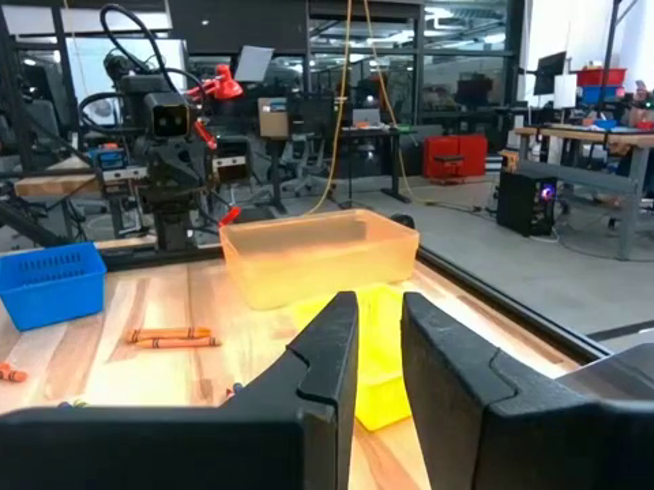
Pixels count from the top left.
1. Is it point (638, 260) or point (205, 281) that's farther from the camera?
point (638, 260)
2. What depth does the camera see point (335, 146) at in meters?
4.47 meters
3. What's the camera depth reading for point (266, 132) in meters?
4.34 meters
